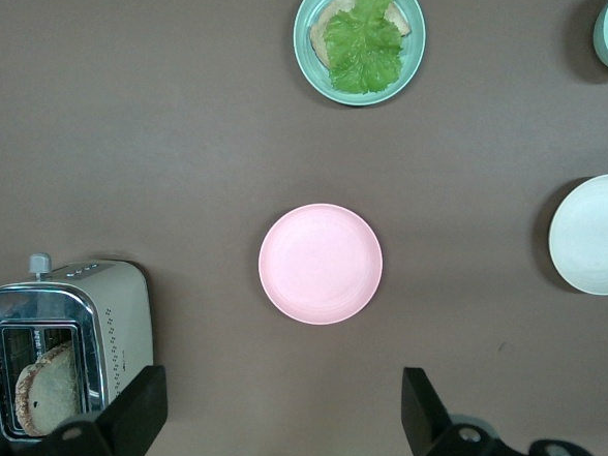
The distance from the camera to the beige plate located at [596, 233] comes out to 64.8 centimeters.
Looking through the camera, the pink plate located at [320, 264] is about 66.3 centimeters away.
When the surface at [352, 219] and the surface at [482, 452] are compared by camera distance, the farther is the surface at [352, 219].
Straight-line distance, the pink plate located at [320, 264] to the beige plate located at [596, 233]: 45.8 centimeters.
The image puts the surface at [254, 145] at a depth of 64.9 centimeters.
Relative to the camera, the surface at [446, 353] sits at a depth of 68.0 centimeters.
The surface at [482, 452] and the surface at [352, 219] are 55.6 centimeters apart.
